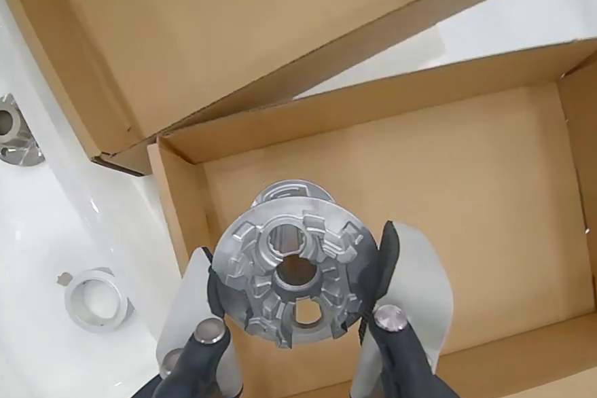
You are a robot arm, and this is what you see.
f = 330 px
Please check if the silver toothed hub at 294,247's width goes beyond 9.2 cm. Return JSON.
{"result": false}
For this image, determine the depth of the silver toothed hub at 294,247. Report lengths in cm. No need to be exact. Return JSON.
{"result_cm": 11}
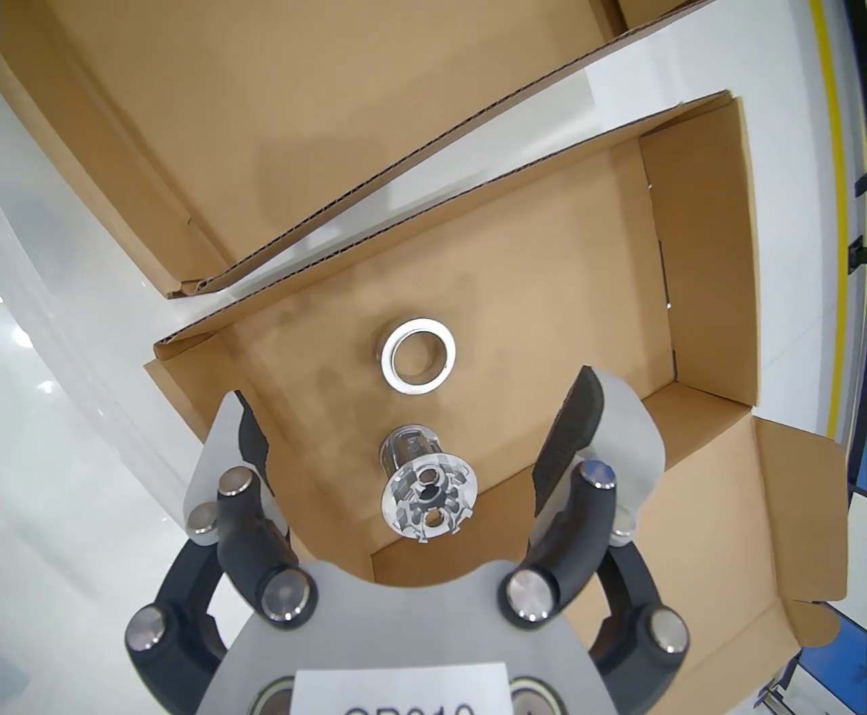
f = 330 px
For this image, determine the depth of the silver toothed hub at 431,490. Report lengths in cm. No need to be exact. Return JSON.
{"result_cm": 18}
